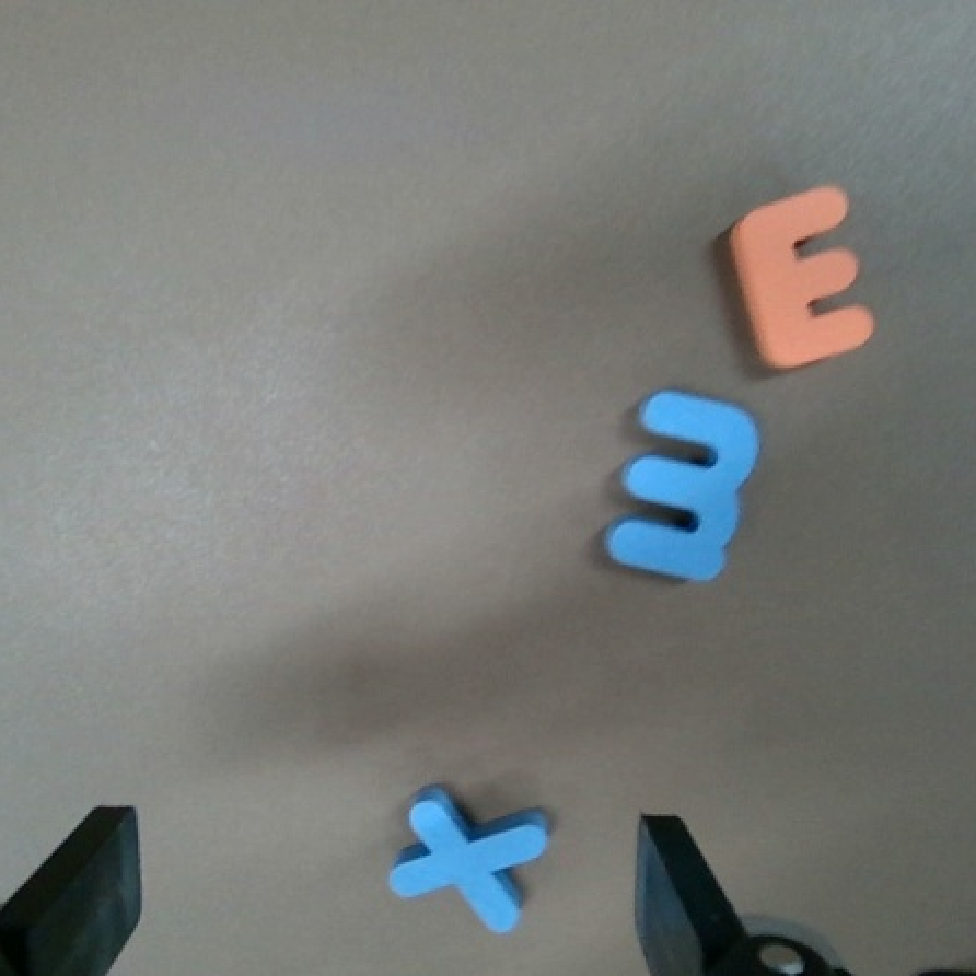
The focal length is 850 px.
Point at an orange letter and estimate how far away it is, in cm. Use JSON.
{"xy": [782, 283], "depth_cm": 16.6}
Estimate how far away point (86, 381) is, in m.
0.187
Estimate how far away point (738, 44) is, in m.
0.166
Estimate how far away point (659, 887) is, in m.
0.134
